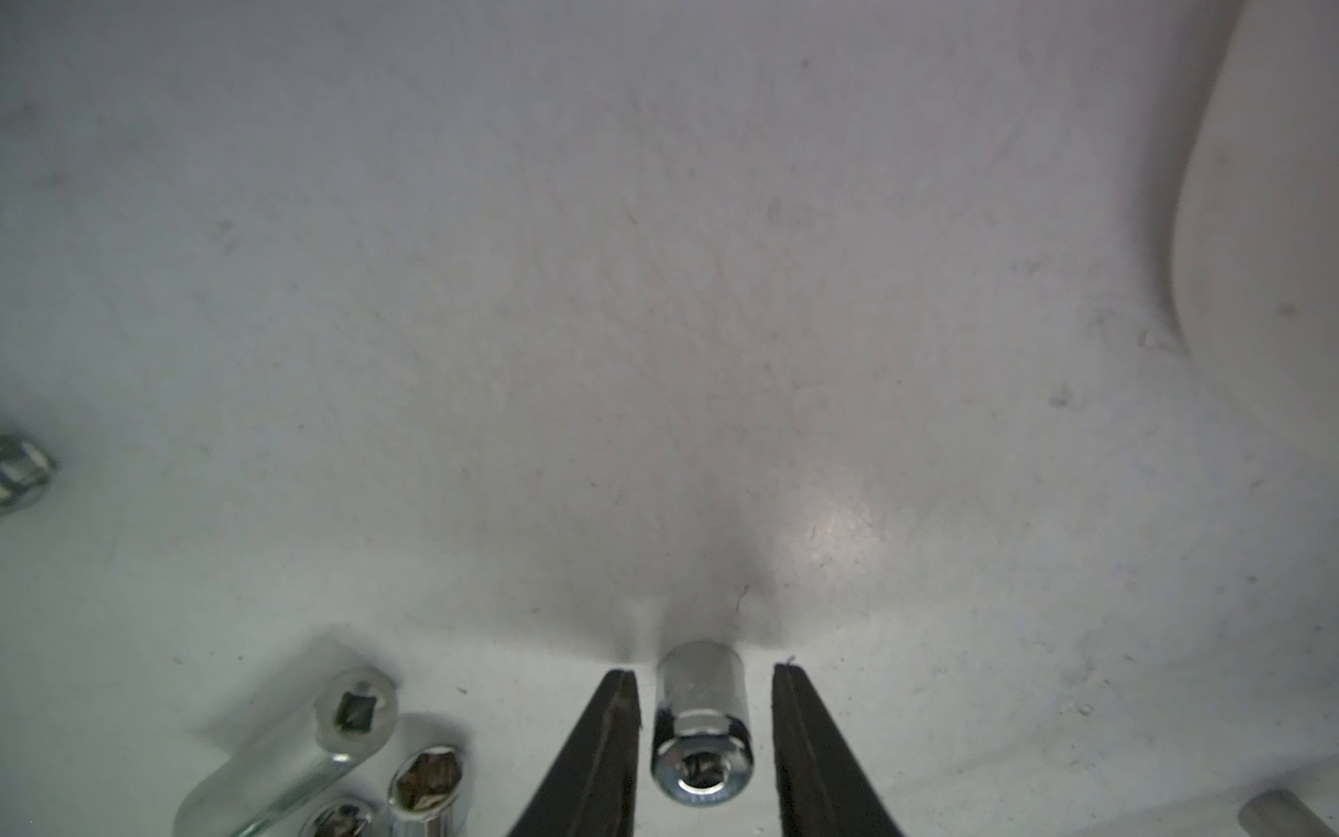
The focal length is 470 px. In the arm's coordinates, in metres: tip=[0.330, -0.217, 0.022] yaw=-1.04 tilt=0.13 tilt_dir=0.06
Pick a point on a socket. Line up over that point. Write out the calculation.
Socket: pixel (700, 725)
Going straight down, the gripper lands at: (687, 684)
Error right in the image ≈ 0.003 m
Error up in the image ≈ 0.001 m
Image right, in the arm's axes = (cos(yaw), sin(yaw)) = (cos(-1.04), sin(-1.04)) = (0.506, -0.862)
Image up, in the arm's axes = (-sin(yaw), cos(yaw)) = (0.862, 0.506)
Move = error right · image right + error up · image up = 0.003 · (0.506, -0.862) + 0.001 · (0.862, 0.506) = (0.002, -0.002) m
Target = tip + move = (0.330, -0.217) + (0.002, -0.002) = (0.332, -0.219) m
Length of the move = √(0.002² + (-0.002)²) = 0.003 m
Lined up already (within 0.02 m)? 0.003 < 0.02, so yes
